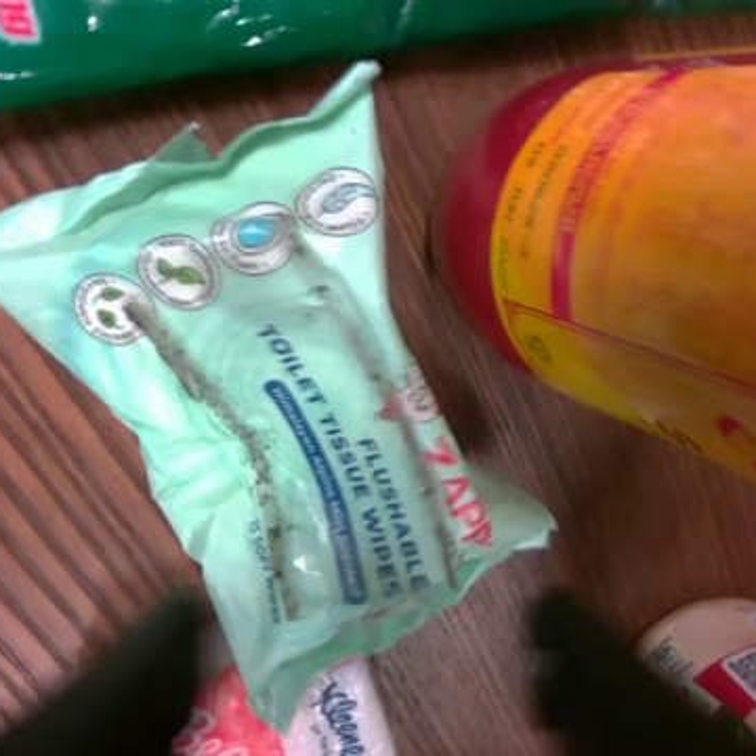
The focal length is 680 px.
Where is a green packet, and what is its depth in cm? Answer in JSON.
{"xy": [190, 274], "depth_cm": 11.7}
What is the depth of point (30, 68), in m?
0.121
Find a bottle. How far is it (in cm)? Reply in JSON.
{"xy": [740, 234], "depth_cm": 7.4}
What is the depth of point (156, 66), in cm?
12.7
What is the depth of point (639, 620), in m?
0.208
